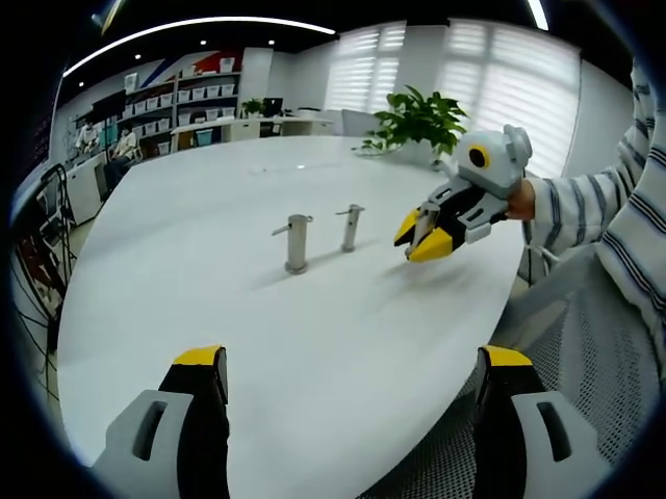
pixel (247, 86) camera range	350.5 centimetres
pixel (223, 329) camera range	17.0 centimetres
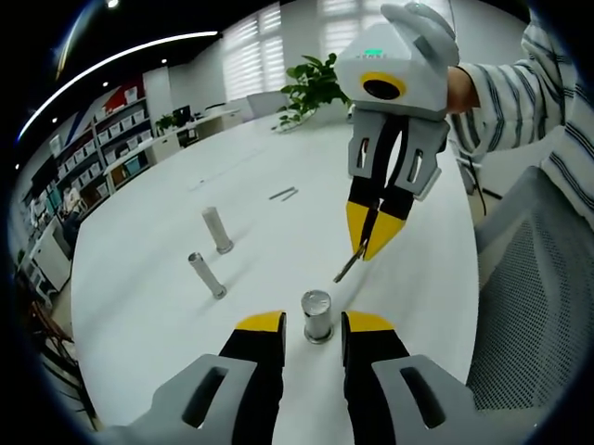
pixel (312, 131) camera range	73.1 centimetres
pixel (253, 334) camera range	7.5 centimetres
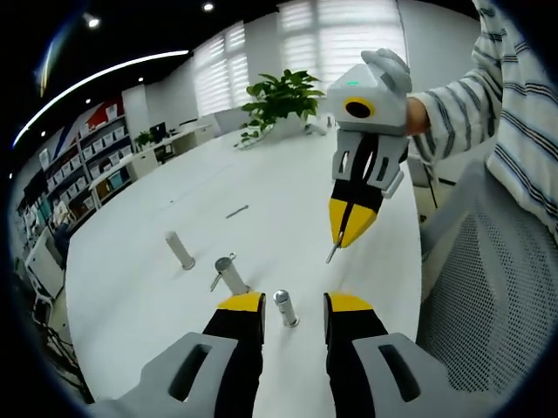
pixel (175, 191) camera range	50.7 centimetres
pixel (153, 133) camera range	249.5 centimetres
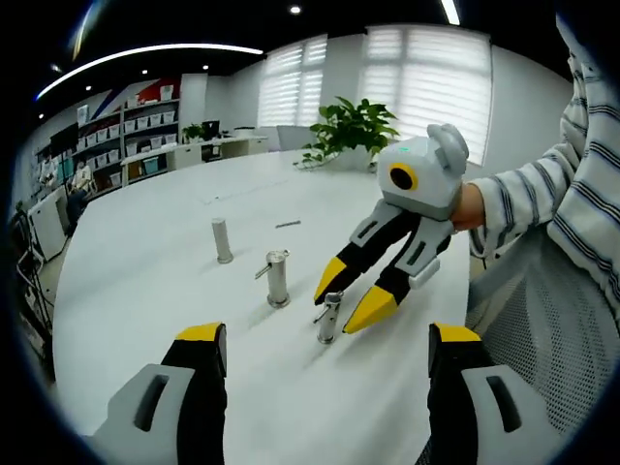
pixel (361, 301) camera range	16.1 centimetres
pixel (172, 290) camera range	20.9 centimetres
